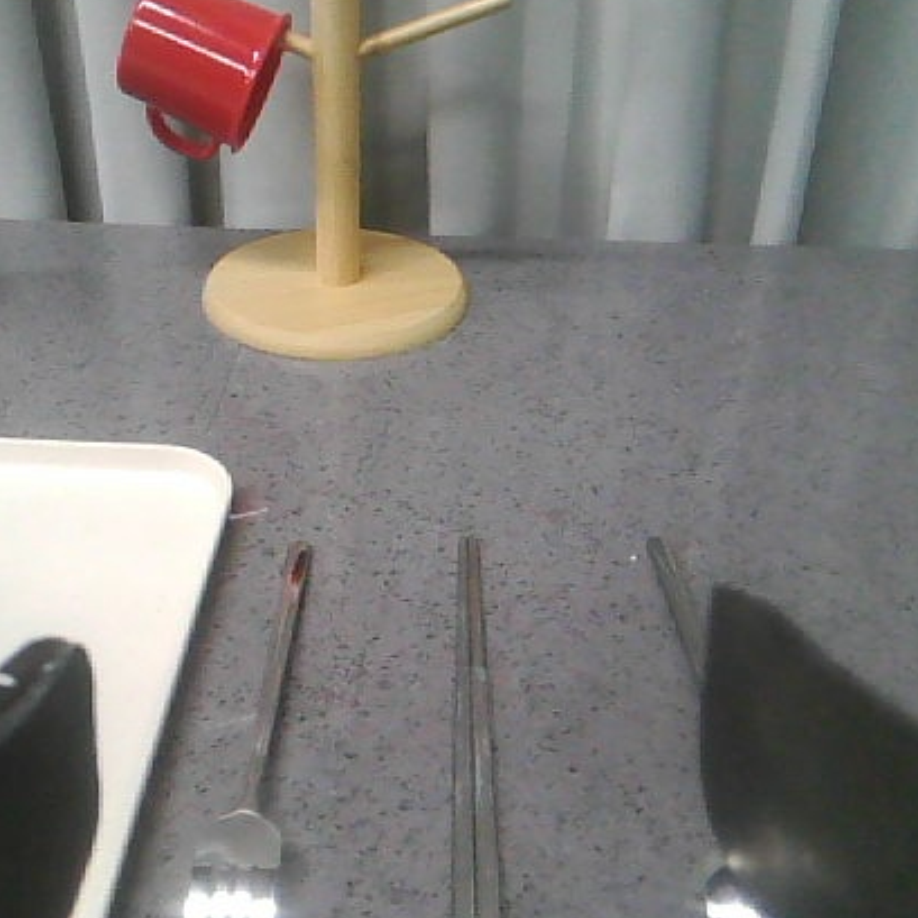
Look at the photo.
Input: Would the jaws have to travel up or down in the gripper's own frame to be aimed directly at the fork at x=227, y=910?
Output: down
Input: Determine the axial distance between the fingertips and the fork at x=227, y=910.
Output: about 13.9cm
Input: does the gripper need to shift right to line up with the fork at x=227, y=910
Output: no
